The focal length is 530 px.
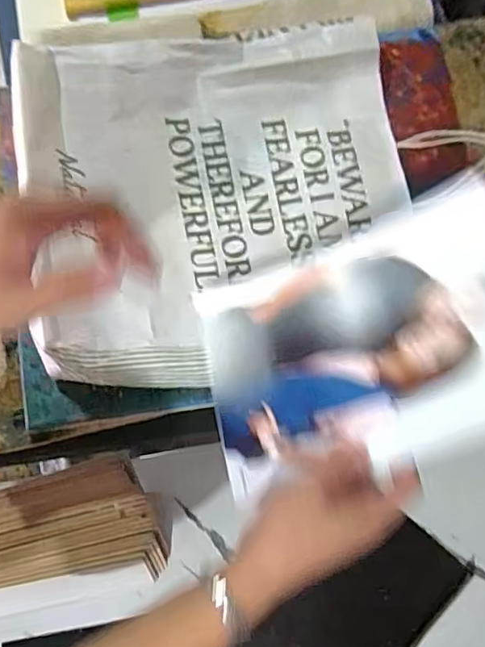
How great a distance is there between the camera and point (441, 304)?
1.363 ft

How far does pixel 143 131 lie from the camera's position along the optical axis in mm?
594

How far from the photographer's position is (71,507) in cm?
54.9

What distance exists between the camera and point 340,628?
1.860ft

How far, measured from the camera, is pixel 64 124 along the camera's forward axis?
57.3 centimetres

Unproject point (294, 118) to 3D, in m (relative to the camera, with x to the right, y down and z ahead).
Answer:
(0.054, -0.211, 0.632)

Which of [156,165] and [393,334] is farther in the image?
[156,165]

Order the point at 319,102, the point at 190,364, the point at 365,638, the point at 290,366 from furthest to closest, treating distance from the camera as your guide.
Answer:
1. the point at 319,102
2. the point at 365,638
3. the point at 190,364
4. the point at 290,366

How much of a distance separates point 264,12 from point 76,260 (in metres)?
0.553

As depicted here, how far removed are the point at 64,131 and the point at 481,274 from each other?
16.36 inches

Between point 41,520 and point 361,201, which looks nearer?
point 41,520

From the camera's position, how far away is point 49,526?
1.769 feet

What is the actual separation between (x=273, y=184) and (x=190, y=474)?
33.9 centimetres

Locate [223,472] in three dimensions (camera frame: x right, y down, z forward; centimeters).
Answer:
(-2.4, 18.1, 61.4)

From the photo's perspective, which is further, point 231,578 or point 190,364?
point 190,364

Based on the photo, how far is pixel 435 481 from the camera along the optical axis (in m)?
0.633

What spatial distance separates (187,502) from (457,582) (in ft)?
1.093

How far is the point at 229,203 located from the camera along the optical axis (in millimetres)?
593

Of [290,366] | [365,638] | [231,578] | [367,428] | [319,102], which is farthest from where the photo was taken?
[319,102]

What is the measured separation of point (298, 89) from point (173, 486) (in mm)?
468

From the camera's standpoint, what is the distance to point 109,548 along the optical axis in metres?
0.530

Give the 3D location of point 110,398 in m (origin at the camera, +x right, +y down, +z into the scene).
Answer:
(-0.135, 0.079, 0.528)

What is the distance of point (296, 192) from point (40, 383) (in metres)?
0.333
